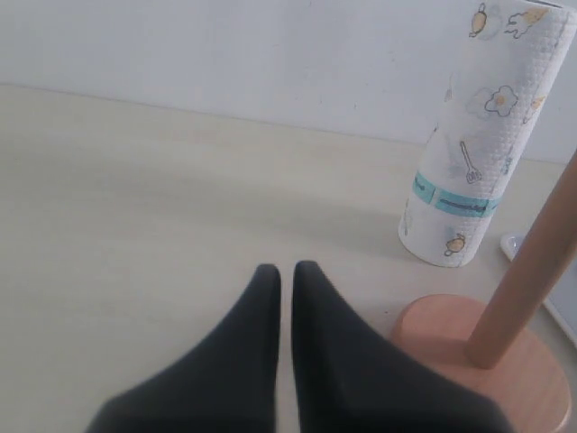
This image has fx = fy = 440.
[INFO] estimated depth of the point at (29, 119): 0.573 m.
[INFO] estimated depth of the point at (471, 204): 0.409 m.
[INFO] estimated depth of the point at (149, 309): 0.344 m.
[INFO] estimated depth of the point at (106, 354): 0.306 m.
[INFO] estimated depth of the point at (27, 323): 0.318 m.
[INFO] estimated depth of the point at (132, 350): 0.312 m.
